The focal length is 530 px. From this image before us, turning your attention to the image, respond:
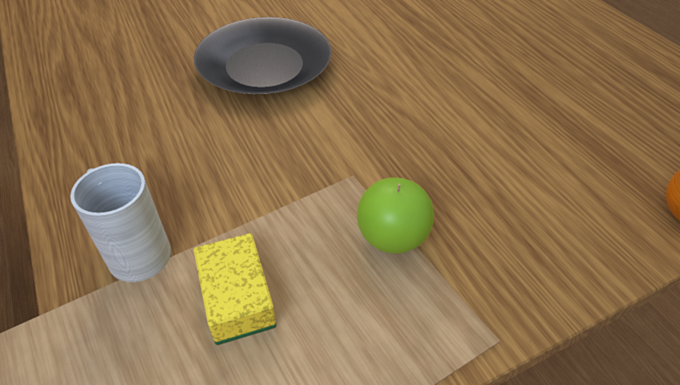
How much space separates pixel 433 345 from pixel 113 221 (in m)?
0.318

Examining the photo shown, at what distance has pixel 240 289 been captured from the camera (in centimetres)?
49.8

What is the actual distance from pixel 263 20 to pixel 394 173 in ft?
1.249

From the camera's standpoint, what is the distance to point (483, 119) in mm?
734

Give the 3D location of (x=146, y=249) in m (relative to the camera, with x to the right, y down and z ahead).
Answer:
(-0.192, 0.056, 0.525)

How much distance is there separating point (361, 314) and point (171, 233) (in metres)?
0.235

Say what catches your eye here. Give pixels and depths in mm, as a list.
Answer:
- sponge (234, 289): 498 mm
- plate (262, 55): 830 mm
- mug (124, 228): 491 mm

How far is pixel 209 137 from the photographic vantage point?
70.6 centimetres

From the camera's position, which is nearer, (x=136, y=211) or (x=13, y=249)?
(x=136, y=211)

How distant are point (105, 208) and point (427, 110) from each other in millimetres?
438

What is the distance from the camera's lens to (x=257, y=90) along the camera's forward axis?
0.758 metres

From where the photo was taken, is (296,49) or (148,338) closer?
(148,338)

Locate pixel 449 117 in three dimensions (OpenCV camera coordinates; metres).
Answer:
(0.152, -0.104, 0.737)

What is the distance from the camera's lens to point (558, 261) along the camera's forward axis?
57.4cm

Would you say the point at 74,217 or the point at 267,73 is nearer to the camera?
the point at 74,217

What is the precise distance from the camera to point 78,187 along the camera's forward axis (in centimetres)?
49.8

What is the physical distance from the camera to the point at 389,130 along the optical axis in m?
0.718

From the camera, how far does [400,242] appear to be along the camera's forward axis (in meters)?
0.533
